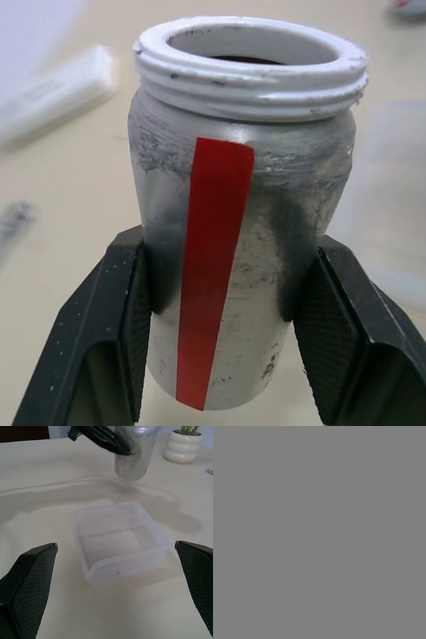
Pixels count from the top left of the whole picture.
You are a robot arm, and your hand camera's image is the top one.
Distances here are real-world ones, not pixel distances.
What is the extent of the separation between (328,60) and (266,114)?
2.5cm

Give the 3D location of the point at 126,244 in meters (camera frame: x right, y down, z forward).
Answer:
(-0.019, 0.007, 0.078)

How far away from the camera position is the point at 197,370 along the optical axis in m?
0.089

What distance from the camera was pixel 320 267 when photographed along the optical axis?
7.5 cm

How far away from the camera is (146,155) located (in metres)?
0.062

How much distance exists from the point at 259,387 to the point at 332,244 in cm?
5.1

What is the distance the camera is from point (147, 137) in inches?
2.42

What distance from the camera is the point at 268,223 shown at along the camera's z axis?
62 mm

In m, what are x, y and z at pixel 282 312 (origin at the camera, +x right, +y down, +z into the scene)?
(0.016, 0.023, 0.082)

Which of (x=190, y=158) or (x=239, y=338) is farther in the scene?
(x=239, y=338)

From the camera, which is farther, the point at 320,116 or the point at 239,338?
the point at 239,338

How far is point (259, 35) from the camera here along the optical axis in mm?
74

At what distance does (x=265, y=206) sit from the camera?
0.197ft

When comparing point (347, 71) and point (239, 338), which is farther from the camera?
point (239, 338)

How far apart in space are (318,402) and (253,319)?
0.022m

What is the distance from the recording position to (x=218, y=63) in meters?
0.054

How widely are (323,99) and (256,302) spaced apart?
0.042m
